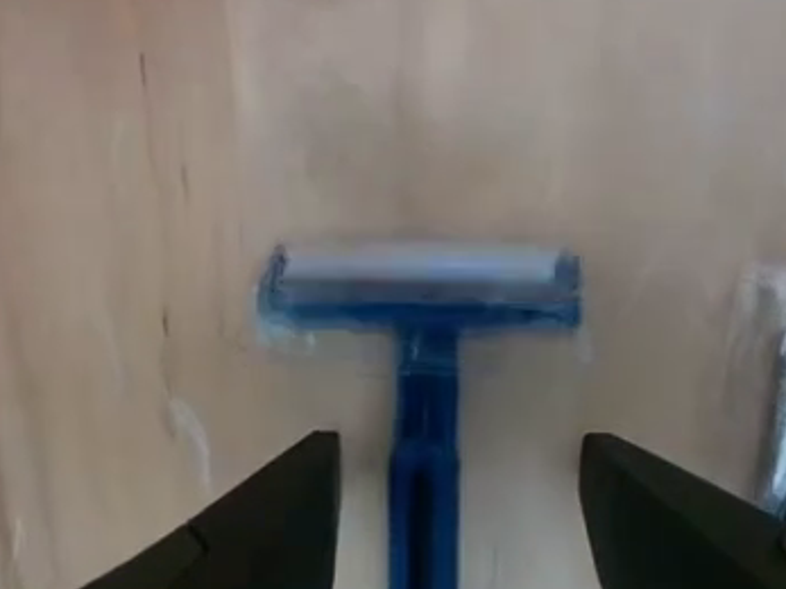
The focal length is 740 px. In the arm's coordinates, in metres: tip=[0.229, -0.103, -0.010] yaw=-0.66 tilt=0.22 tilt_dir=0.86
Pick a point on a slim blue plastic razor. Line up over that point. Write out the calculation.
Slim blue plastic razor: at (422, 361)
Where the gripper would land: (465, 473)
Offset right in the picture ≈ -0.007 m
Offset up in the picture ≈ 0.017 m
Picture right, in the arm's axes = (cos(yaw), sin(yaw)) = (cos(-0.66), sin(-0.66)) = (0.790, -0.613)
Picture up, in the arm's axes = (-sin(yaw), cos(yaw)) = (0.613, 0.790)
Move = offset right × picture right + offset up × picture up = -0.007 × (0.790, -0.613) + 0.017 × (0.613, 0.790) = (0.005, 0.018) m
Target = tip + move = (0.229, -0.103) + (0.005, 0.018) = (0.234, -0.085) m
Distance to move = √(0.005² + 0.018²) = 0.019 m
Lined up before moving (within 0.02 m)? 0.019 < 0.02, so yes
